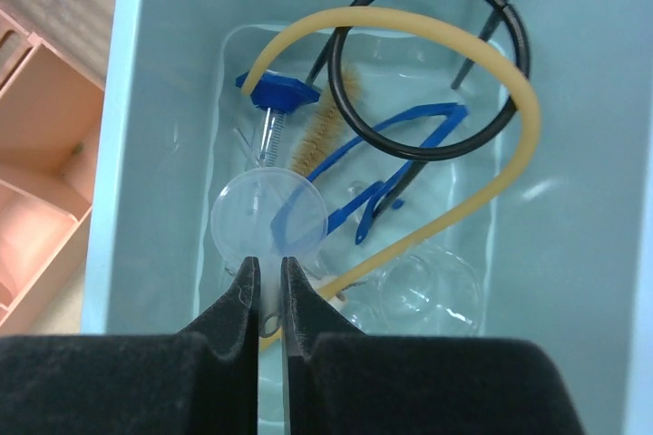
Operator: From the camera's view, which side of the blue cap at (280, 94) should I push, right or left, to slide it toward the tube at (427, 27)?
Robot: left
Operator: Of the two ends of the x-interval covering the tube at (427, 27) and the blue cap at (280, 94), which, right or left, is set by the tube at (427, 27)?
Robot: right
